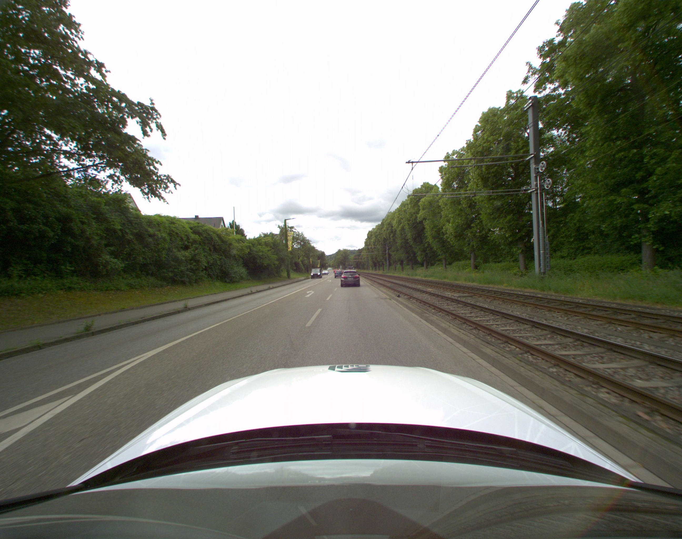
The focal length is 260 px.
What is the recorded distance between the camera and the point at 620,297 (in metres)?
9.17

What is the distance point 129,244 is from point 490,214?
26031 millimetres

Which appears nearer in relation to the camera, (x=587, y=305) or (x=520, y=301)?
(x=587, y=305)

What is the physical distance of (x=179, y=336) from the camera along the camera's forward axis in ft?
21.6

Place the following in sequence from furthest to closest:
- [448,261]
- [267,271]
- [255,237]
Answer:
[267,271] > [448,261] > [255,237]

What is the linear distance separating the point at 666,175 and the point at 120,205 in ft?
86.1

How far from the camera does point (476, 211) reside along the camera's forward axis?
24445 millimetres

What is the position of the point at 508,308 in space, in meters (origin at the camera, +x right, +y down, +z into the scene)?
(5.89, 1.45, 9.26)

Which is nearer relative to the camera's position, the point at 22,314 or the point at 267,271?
the point at 22,314

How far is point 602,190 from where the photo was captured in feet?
40.1

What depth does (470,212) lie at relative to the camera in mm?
24842

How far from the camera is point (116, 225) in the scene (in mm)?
14327

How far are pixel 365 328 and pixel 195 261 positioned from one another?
1898cm

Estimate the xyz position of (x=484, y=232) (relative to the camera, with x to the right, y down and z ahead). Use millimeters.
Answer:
(16013, -4059, 29396)

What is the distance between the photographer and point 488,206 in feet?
68.6

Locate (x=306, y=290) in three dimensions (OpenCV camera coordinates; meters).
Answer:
(-2.97, 1.74, 19.50)

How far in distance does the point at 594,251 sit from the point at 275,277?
3856cm

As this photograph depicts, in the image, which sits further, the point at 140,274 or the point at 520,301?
the point at 140,274

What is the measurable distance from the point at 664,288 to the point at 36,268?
948 inches

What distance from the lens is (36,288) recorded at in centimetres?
1054

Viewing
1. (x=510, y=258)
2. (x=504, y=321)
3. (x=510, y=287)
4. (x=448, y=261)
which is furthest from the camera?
(x=448, y=261)

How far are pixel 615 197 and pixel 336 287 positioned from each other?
17856mm

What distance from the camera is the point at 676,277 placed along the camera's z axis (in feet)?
28.0
